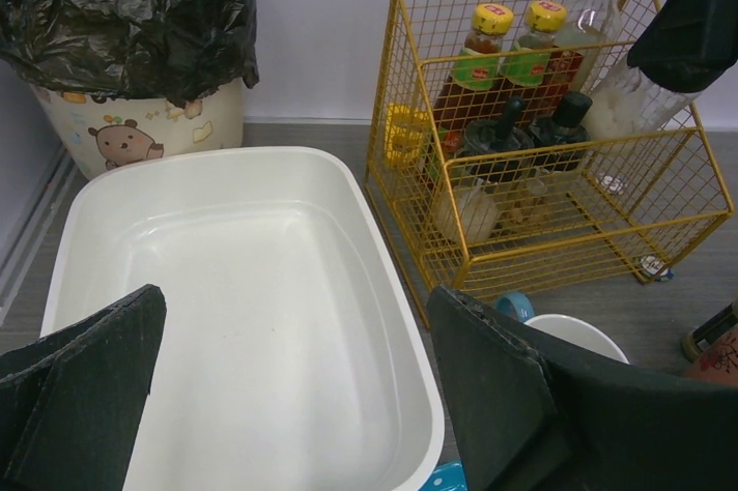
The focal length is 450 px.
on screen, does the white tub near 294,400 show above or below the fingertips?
below
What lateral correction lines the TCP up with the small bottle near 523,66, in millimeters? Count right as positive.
+199
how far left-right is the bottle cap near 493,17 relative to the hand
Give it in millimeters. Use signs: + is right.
+156
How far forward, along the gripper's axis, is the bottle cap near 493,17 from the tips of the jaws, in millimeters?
301
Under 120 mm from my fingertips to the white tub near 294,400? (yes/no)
no
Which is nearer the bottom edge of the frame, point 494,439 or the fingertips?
point 494,439
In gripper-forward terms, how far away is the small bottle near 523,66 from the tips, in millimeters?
306
